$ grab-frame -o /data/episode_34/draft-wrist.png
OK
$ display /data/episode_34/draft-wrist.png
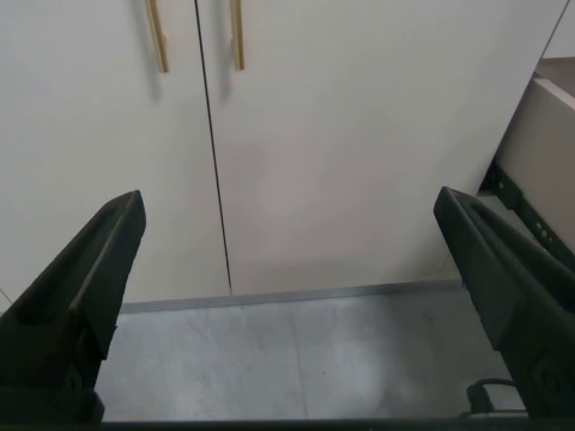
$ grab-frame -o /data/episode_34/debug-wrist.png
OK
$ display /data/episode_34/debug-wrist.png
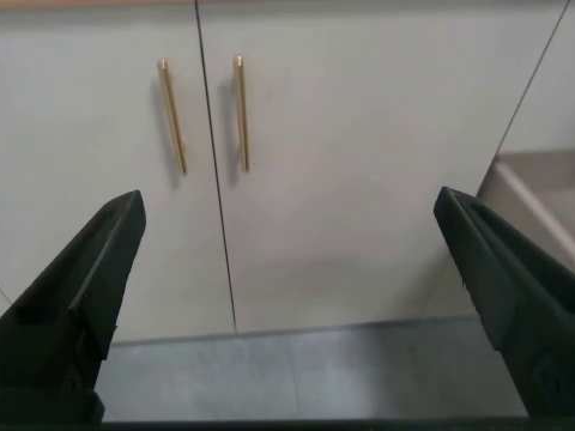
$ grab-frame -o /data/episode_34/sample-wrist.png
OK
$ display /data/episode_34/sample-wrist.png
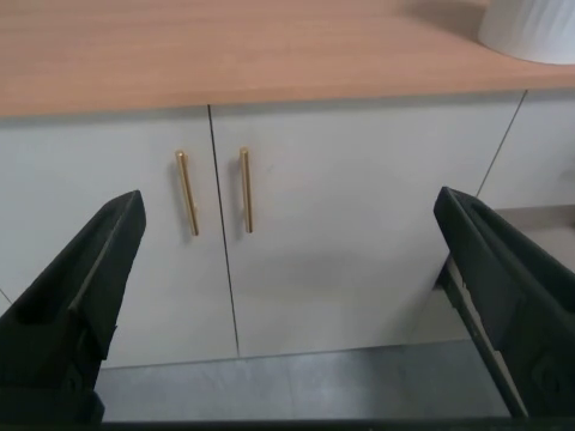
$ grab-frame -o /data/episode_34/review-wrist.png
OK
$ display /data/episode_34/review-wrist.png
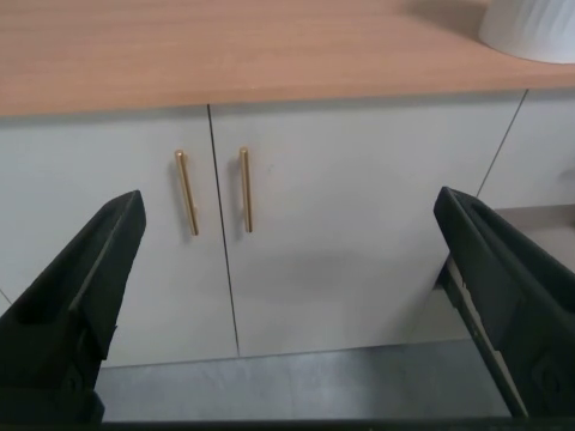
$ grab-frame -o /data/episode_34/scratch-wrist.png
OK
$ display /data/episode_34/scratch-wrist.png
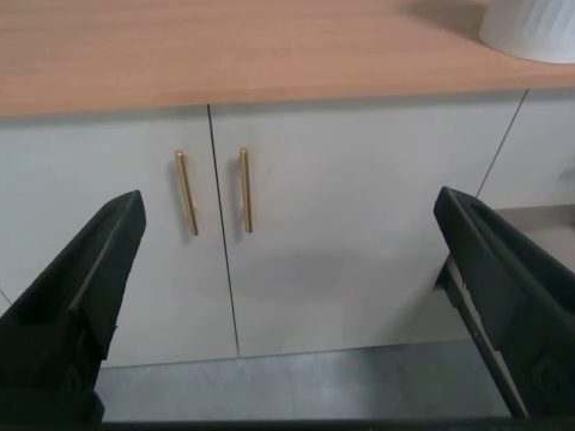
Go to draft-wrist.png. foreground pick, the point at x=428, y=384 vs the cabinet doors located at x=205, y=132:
the cabinet doors located at x=205, y=132
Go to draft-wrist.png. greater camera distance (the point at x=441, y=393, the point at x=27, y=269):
the point at x=441, y=393
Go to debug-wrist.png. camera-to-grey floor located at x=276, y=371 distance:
871 mm
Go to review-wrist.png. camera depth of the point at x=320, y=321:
842 mm
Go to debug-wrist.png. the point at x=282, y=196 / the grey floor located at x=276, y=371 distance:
479 mm
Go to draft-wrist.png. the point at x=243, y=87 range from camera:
457 mm
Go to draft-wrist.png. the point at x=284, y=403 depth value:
693 mm
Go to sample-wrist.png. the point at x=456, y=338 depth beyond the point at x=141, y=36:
462 mm
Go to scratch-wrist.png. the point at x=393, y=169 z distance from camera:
569 mm
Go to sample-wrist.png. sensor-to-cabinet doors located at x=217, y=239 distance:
615 mm
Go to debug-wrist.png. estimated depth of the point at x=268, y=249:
655 mm
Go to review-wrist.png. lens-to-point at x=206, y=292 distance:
712 mm
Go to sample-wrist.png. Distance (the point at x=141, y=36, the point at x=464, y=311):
705 mm
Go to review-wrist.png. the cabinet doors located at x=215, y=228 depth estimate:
597 mm
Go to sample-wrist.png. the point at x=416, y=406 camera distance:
957 mm
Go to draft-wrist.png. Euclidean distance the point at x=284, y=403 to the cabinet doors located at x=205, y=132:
496 mm
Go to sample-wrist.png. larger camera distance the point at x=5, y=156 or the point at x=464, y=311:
the point at x=464, y=311
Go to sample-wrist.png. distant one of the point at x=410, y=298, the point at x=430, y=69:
the point at x=410, y=298
